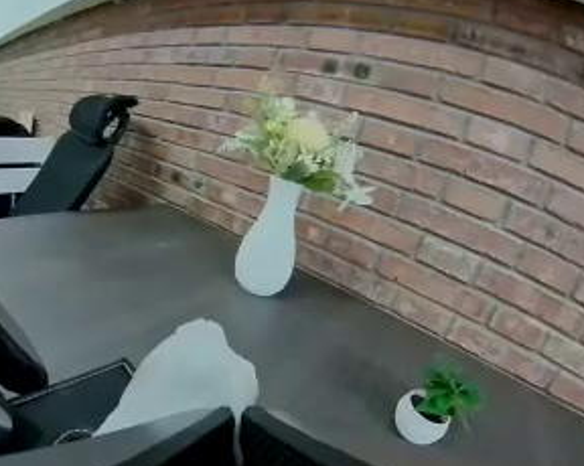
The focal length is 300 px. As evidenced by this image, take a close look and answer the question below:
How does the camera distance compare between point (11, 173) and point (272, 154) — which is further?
point (11, 173)

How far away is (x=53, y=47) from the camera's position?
46.21 inches

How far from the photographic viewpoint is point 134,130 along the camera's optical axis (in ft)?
3.00

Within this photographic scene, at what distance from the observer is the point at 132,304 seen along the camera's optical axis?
0.38 m

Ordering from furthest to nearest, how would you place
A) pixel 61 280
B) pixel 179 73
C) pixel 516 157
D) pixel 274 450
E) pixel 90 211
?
pixel 179 73, pixel 90 211, pixel 516 157, pixel 61 280, pixel 274 450

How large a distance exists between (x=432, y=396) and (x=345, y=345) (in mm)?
181

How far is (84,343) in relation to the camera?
285mm

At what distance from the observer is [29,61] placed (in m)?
1.35

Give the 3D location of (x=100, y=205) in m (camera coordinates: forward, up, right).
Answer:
(1.057, 0.119, -0.745)

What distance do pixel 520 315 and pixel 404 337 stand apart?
0.733 feet

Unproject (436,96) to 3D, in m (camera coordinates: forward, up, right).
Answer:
(0.531, 0.253, 0.271)

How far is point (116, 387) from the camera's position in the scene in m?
0.16

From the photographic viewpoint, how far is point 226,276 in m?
0.55

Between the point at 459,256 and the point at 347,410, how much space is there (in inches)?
14.39

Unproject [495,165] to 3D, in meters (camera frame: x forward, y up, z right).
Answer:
(0.500, 0.123, 0.361)

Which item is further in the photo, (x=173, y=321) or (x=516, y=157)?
(x=516, y=157)

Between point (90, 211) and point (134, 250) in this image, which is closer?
point (134, 250)

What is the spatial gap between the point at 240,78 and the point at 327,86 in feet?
0.77

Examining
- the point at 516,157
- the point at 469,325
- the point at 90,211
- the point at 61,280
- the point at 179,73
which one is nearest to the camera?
the point at 61,280

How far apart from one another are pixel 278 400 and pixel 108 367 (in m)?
0.20

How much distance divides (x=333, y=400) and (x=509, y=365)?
1.352ft

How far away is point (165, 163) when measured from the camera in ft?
2.83

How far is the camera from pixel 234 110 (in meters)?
0.73
